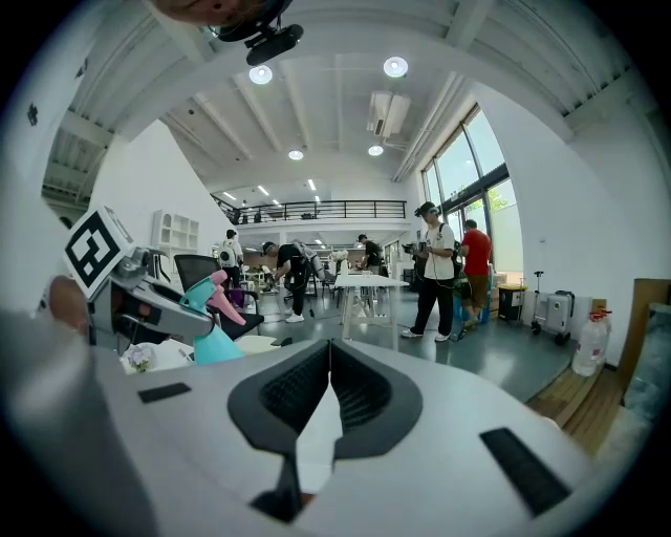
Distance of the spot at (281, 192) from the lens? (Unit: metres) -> 6.73
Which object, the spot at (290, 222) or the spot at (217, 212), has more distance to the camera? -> spot at (290, 222)
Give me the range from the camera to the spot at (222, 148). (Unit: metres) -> 4.61
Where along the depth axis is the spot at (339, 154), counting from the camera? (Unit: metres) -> 5.61
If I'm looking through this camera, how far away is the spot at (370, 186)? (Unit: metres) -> 5.87
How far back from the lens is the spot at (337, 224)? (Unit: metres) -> 5.80
